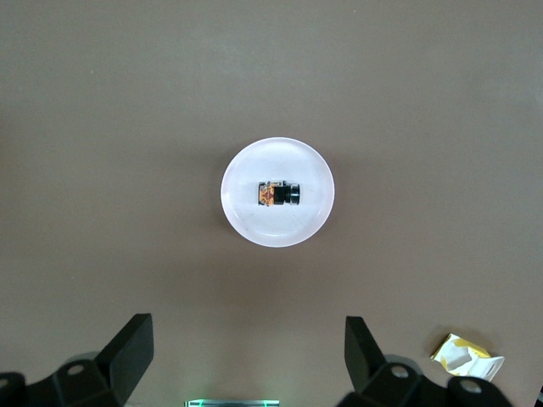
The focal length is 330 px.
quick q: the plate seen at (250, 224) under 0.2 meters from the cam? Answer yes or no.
No
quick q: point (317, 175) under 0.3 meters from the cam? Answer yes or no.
No
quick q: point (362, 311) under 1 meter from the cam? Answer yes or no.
Yes
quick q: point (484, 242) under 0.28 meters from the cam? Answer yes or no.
No
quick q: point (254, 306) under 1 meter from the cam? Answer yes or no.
Yes
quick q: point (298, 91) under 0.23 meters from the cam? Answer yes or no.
No
